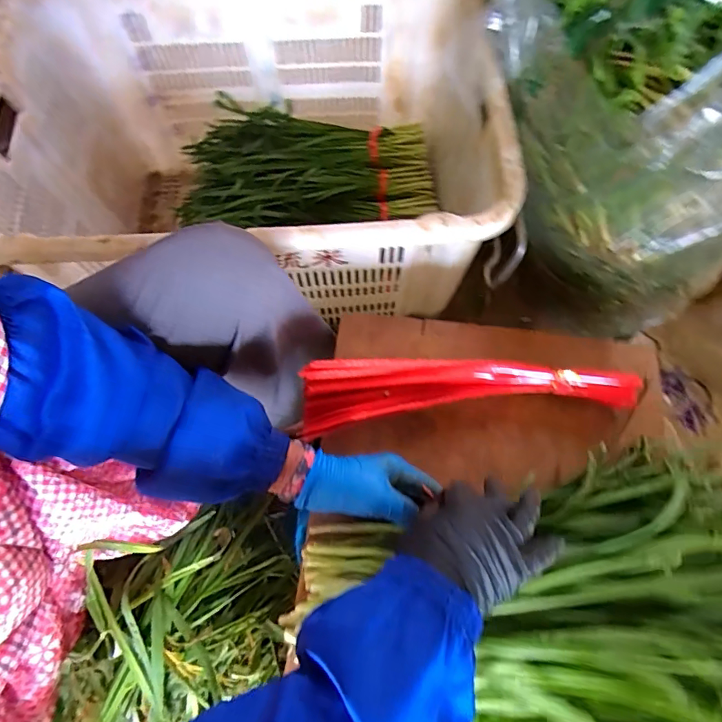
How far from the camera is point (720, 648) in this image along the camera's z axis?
34.2 cm

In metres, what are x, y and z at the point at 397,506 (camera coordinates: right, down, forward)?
(0.031, 0.123, 0.389)

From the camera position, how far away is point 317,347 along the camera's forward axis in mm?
576

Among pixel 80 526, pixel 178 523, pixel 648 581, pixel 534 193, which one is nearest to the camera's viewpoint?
pixel 648 581

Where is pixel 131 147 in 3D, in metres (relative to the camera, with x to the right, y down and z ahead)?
(-0.445, -0.415, 0.889)

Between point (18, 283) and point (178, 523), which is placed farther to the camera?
point (178, 523)

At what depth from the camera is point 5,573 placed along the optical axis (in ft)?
1.19

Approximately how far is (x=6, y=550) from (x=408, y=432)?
37.0cm

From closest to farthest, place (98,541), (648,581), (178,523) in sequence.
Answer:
(648,581) → (98,541) → (178,523)

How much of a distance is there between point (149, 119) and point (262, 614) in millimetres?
864

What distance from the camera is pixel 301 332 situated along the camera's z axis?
0.52 m

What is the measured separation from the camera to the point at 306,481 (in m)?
0.39

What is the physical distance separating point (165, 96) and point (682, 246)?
819 mm

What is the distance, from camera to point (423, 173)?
0.85 meters

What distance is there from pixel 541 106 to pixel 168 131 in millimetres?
685

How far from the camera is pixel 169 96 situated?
2.583ft

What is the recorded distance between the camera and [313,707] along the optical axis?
24.9 cm

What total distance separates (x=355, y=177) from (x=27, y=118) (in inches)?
19.35

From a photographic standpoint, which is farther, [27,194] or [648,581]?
[27,194]

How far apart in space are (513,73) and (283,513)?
2.068 feet

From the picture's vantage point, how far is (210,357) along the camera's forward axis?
16.61 inches

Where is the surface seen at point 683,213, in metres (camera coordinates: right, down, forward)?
(0.347, -0.158, 0.493)

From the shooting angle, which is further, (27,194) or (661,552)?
(27,194)
